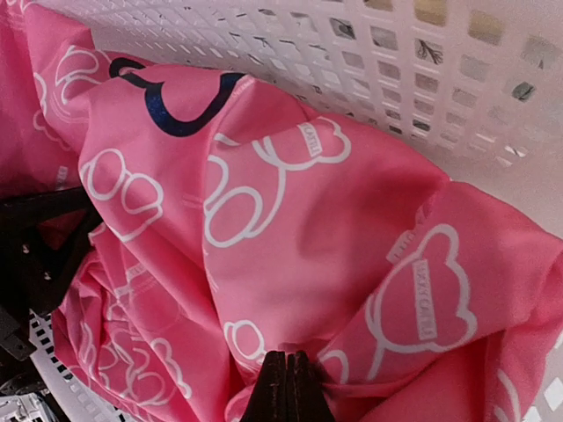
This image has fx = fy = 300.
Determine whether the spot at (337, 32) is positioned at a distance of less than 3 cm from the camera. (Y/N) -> N
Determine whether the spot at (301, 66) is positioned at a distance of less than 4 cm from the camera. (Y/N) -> N
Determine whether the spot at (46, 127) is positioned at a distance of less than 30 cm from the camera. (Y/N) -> Y
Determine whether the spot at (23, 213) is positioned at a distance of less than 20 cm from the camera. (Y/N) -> Y
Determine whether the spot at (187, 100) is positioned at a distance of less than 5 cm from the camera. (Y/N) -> N
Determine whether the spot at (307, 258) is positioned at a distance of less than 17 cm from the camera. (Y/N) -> Y
